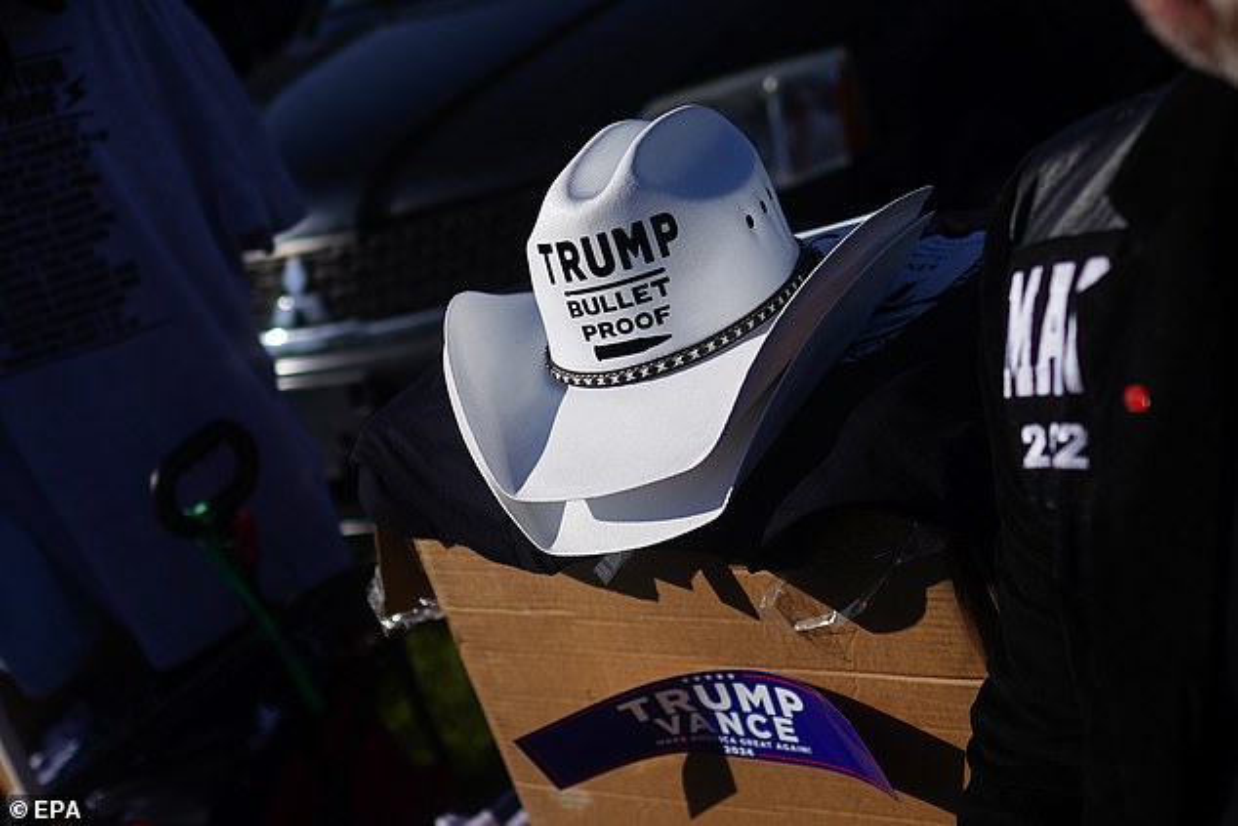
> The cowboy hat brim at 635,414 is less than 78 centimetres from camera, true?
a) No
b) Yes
a
